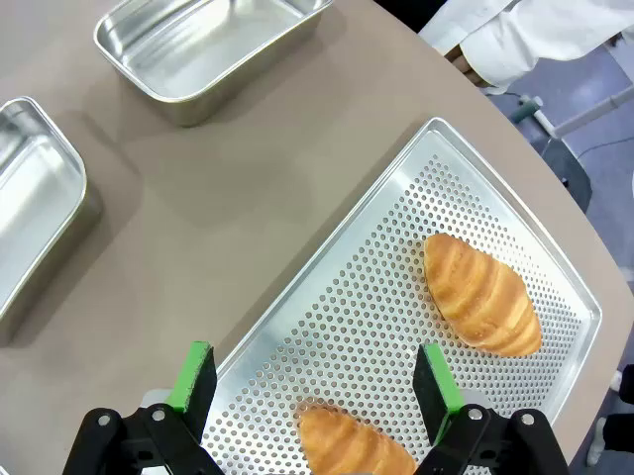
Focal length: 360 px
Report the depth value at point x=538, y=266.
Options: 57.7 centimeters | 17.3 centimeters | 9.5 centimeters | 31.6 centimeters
31.6 centimeters
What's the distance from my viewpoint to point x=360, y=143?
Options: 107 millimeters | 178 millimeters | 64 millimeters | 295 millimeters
295 millimeters
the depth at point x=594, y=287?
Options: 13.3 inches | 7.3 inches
13.3 inches
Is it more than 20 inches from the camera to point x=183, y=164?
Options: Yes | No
No
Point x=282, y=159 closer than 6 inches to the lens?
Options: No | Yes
No
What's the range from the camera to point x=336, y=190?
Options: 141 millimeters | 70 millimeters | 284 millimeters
284 millimeters
